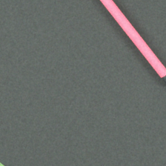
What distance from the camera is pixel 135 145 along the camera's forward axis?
310 mm

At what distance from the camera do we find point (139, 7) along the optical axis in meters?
0.285

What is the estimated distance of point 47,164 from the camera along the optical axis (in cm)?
32.1

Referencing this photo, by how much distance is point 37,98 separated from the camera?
30.9 centimetres

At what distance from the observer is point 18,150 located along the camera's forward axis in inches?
12.64

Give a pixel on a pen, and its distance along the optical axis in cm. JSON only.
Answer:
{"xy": [125, 25], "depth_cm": 28.1}

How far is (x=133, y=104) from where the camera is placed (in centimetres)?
30.2

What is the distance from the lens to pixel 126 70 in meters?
0.296

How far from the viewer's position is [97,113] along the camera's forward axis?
0.307 metres
